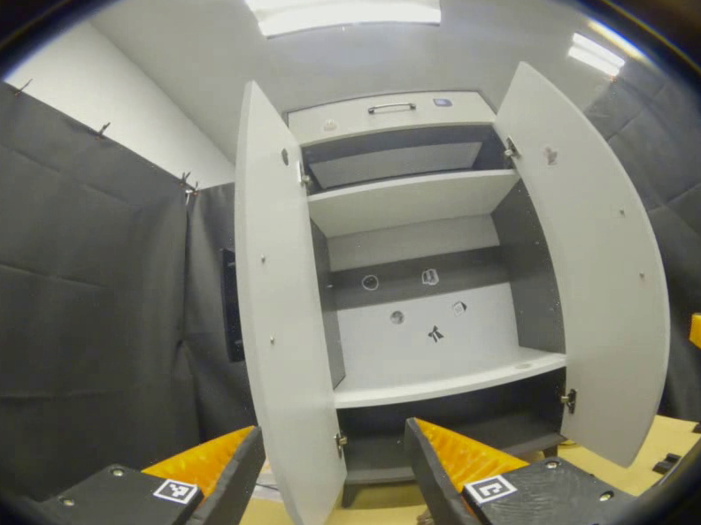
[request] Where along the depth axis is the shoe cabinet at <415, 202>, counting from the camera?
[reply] 27.3 inches.
